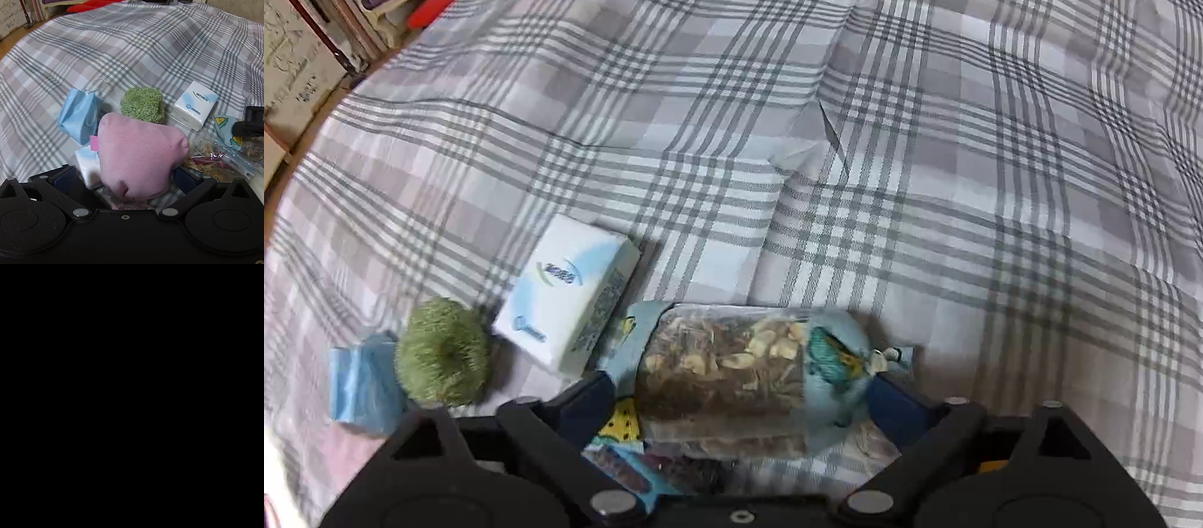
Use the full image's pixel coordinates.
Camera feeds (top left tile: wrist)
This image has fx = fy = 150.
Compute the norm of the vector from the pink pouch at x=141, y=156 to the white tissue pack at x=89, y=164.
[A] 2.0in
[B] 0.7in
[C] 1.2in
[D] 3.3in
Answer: D
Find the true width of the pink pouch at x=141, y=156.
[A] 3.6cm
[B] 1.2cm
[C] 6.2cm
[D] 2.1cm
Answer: C
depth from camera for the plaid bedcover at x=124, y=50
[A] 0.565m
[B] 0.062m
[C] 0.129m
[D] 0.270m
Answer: D
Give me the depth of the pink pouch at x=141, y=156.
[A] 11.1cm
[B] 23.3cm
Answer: A
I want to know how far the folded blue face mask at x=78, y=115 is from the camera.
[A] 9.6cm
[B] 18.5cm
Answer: B
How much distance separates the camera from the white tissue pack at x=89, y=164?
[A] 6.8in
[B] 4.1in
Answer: A
